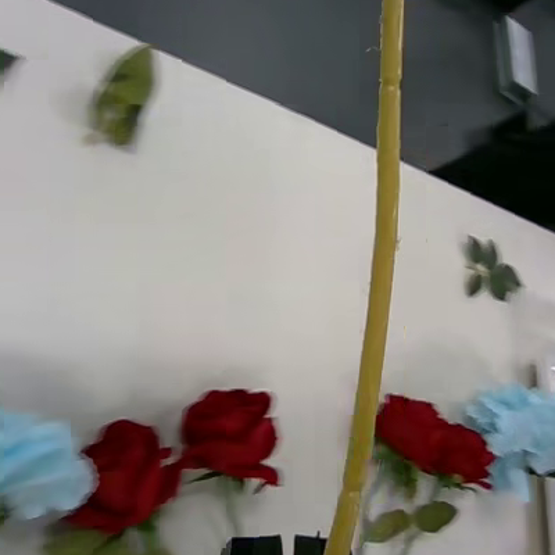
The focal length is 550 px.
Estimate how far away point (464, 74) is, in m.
2.407
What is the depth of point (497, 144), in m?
1.692
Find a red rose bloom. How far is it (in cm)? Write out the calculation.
Pixel: (237, 434)
Edge pixels: (182, 437), (275, 437)
Size in the image = 275 - 182 = 93 px
Actual size ≈ 7.8 cm
Distance from the camera = focal length × actual size / size in the image = 550 × 7.8 / 93 = 46.1 cm
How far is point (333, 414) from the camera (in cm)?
58.2
